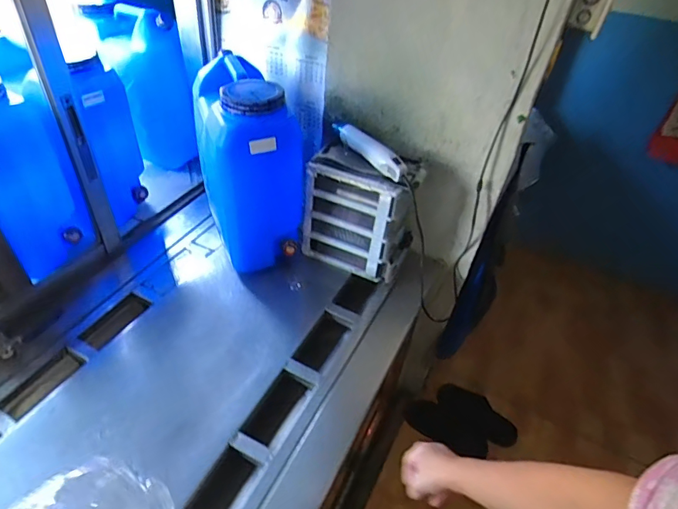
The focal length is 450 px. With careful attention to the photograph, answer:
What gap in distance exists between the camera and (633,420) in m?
1.670

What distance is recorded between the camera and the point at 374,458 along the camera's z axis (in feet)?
4.782

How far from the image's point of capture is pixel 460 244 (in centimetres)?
114.3

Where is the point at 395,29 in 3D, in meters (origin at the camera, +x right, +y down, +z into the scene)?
(0.113, -0.446, 0.885)

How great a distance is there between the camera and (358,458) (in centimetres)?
147.3

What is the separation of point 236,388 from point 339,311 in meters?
0.297

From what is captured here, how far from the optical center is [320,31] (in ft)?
3.300

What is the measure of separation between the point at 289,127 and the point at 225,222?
0.262 meters

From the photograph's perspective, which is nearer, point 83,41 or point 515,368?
point 83,41

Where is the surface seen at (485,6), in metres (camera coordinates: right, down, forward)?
(0.260, -0.439, 0.791)

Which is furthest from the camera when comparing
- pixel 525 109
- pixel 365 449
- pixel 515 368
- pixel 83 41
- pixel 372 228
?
pixel 515 368

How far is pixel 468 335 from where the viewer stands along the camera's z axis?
1.959 meters

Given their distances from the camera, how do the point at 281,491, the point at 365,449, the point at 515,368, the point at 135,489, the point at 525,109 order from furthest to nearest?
1. the point at 515,368
2. the point at 365,449
3. the point at 525,109
4. the point at 281,491
5. the point at 135,489

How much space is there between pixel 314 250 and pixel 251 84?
1.429 feet

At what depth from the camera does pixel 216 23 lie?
1.126 meters

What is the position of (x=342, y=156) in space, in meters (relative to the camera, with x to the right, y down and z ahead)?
(0.008, -0.227, 1.034)

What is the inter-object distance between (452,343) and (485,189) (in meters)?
0.565

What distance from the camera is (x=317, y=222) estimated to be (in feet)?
3.567

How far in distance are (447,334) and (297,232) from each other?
0.568 m

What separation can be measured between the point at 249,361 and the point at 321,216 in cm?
37.7

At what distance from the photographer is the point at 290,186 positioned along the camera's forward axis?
99.2 cm

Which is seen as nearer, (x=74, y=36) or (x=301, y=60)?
(x=301, y=60)

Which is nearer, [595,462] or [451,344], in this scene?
[451,344]
